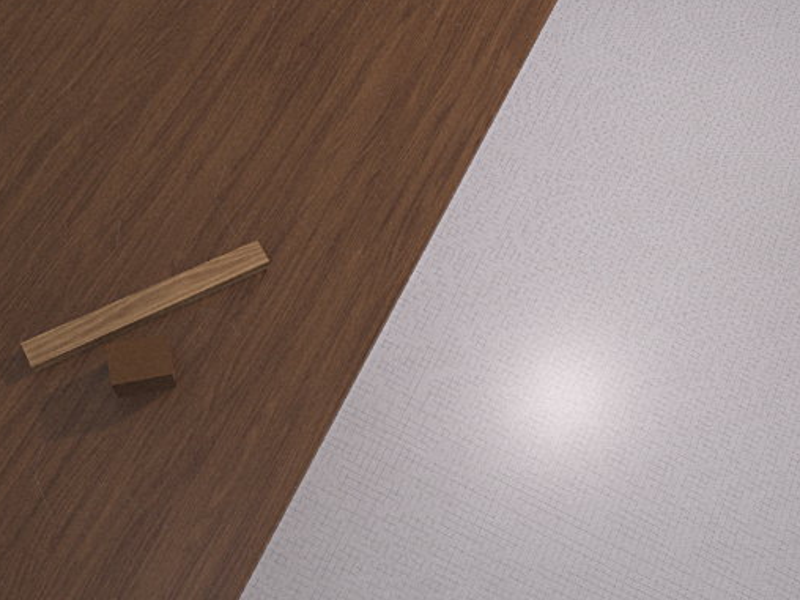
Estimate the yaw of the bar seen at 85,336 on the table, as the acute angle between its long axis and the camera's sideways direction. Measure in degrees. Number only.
30

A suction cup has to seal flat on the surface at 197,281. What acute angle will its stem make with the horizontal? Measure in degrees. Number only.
89

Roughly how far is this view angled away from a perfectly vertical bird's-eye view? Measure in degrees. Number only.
25

